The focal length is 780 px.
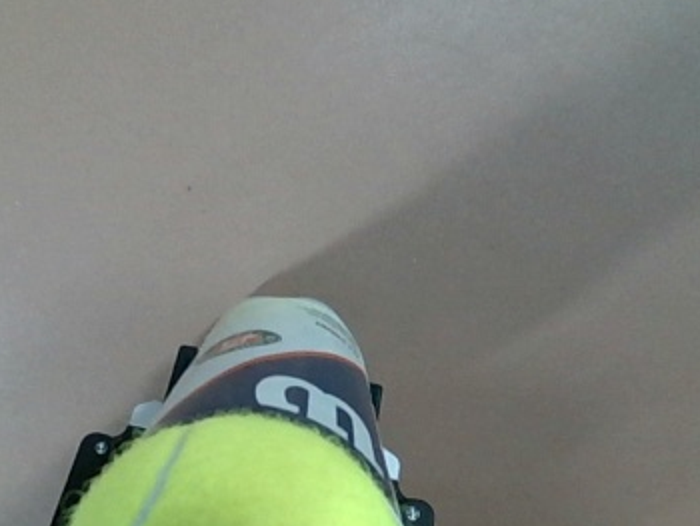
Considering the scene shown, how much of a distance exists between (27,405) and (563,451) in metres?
0.26

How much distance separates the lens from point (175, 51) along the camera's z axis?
34.9 centimetres

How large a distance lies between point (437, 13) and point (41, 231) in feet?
0.68

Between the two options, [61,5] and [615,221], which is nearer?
[61,5]

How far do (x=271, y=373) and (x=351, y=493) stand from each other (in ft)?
0.25

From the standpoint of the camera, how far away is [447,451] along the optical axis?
0.38 m

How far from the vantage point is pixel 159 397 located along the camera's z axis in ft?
1.21

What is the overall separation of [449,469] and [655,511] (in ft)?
0.34

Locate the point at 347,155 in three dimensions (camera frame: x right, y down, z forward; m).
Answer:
(-0.002, -0.049, 0.359)

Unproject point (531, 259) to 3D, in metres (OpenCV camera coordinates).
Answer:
(0.084, -0.001, 0.369)

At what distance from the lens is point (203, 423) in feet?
0.44

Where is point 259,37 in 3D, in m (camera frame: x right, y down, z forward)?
(-0.041, -0.101, 0.350)

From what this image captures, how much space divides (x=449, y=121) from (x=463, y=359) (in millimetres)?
111

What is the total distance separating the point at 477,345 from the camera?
373mm

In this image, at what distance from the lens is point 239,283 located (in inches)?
14.29

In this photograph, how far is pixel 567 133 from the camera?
36.2 cm

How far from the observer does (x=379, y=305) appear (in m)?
0.37

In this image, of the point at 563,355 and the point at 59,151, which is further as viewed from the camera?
the point at 563,355

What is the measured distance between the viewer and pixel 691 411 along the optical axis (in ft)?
1.25

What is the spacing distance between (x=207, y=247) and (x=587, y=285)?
17.9 cm
